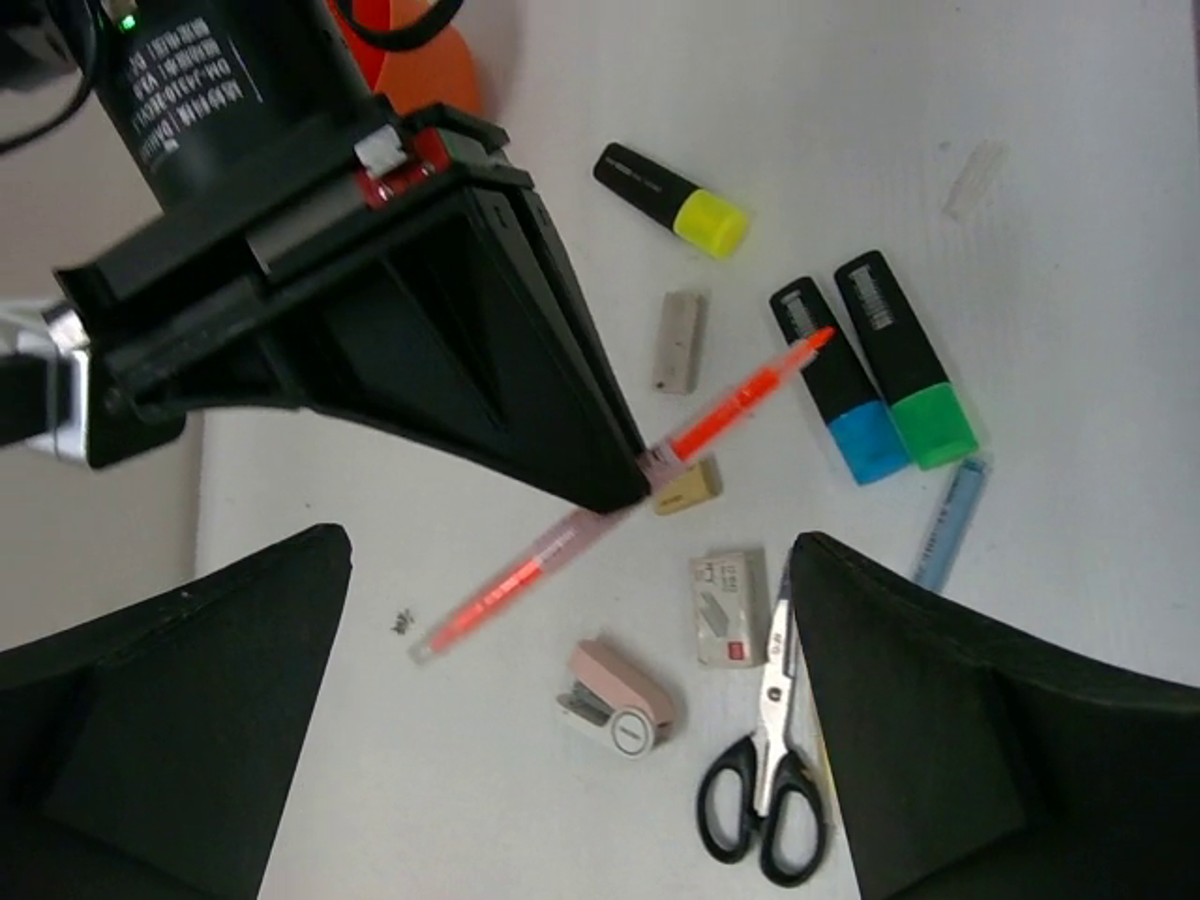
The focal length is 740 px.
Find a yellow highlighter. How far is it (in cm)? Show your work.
Location: (702, 216)
Opposite edges: (658, 220), (683, 178)
Span in the image = sqrt((683 - 658)^2 + (220 - 178)^2) = 49 px
Actual span: about 2.5 cm
Distance from the camera = focal length * actual span / span in the image = 740 * 2.5 / 49 = 37.8 cm
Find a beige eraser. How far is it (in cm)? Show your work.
Location: (698, 486)
Opposite edges: (654, 505), (716, 474)
Span in the image = sqrt((716 - 654)^2 + (505 - 474)^2) = 69 px
Actual span: about 3.6 cm
Distance from the camera = focal length * actual span / span in the image = 740 * 3.6 / 69 = 38.6 cm
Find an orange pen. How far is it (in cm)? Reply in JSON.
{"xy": [677, 450], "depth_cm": 17.6}
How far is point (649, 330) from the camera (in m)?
0.413
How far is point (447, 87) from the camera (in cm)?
45.9
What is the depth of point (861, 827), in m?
0.111
